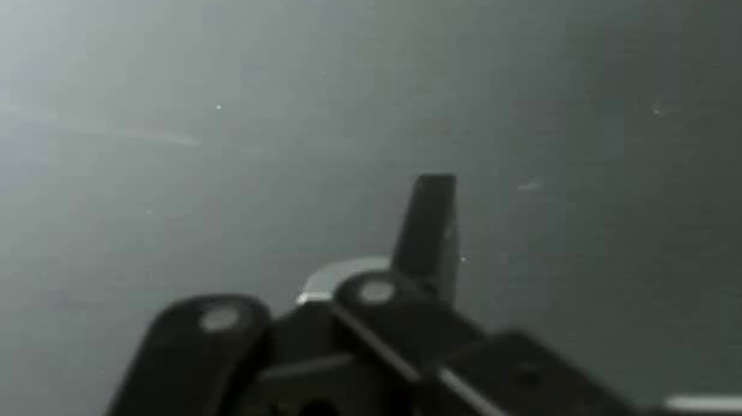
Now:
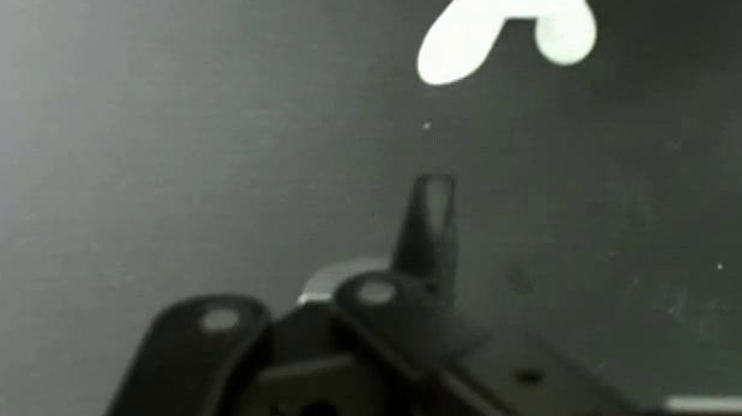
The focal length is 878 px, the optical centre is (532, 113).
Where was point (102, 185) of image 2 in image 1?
[551, 11]
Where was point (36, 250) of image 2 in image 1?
[503, 50]
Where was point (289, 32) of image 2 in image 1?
out of view
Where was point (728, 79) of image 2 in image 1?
out of view
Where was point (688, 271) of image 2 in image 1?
out of view
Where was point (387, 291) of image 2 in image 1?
on the gripper
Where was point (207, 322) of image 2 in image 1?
on the gripper
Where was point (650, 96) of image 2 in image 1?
out of view
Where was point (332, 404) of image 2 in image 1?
on the gripper
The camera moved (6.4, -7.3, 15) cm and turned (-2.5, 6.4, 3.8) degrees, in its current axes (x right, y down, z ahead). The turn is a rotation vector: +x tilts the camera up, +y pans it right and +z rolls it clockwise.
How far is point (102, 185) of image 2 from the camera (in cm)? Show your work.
In image 1: (551, 11)
Lens distortion: small
Corrected for the turn = (551, 11) rotated by (2.5, -6.4, -3.8) degrees = (444, -26)
Disparity in x = 444 - 102 = 342 px
Pixels from centre = 444 - 532 = -88 px
Depth = (focal length * move right - pixels from centre * move ahead) / disparity = (878 * 6.4 - (-88) * 15) / 342 = (5619.2 - (-1320)) / 342 = 6939.2 / 342 = 20.3 cm
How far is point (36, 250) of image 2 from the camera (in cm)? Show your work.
In image 1: (503, 50)
Lens distortion: small
Corrected for the turn = (503, 50) rotated by (2.5, -6.4, -3.8) degrees = (398, 16)
Disparity in x = 398 - 36 = 362 px
Pixels from centre = 398 - 532 = -134 px
Depth = (focal length * move right - pixels from centre * move ahead) / disparity = (878 * 6.4 - (-134) * 15) / 362 = (5619.2 - (-2010)) / 362 = 7629.2 / 362 = 21.1 cm
